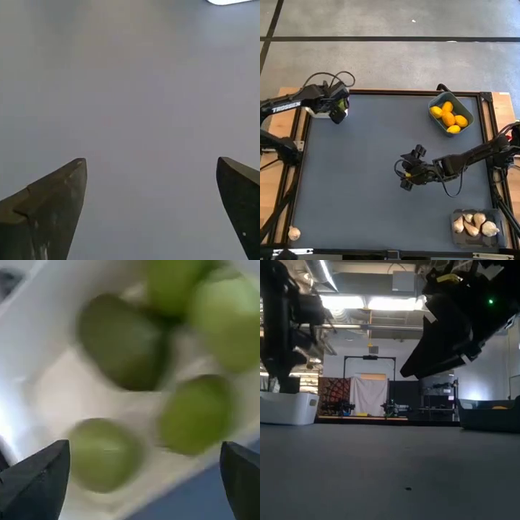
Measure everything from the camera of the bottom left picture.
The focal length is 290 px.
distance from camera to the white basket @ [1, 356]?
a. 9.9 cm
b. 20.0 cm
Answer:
b.
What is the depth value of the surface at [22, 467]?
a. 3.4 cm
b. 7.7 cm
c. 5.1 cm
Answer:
b.
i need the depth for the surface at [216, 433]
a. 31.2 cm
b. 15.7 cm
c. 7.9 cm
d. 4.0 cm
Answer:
b.
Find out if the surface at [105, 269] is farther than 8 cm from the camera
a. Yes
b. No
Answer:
a.
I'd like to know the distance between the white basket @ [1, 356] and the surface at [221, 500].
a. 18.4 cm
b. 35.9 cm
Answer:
a.
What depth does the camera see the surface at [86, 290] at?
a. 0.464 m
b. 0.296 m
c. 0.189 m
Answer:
c.
